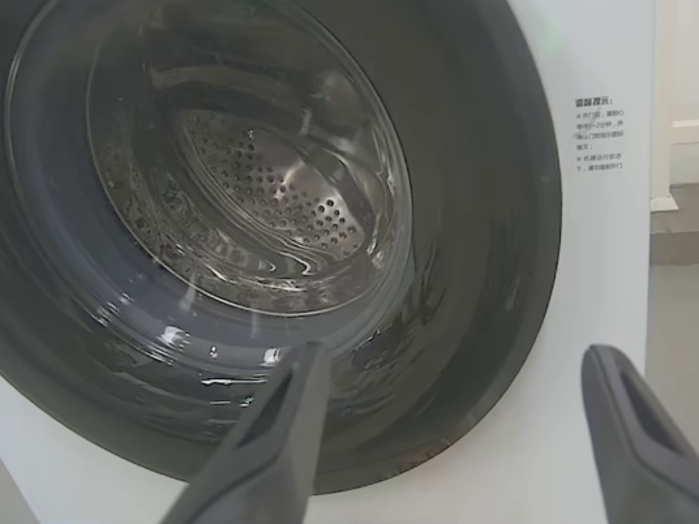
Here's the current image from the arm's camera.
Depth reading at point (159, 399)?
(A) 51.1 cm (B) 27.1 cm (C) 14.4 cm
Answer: A
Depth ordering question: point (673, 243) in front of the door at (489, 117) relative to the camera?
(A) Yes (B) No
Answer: B
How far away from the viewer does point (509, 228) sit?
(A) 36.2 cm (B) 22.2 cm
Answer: A
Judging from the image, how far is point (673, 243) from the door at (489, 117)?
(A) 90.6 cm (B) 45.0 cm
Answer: A
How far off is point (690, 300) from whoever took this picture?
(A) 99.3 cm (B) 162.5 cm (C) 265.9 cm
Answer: A
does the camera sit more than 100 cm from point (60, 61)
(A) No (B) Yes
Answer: A
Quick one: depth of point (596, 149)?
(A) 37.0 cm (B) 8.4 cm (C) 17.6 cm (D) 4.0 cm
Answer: A
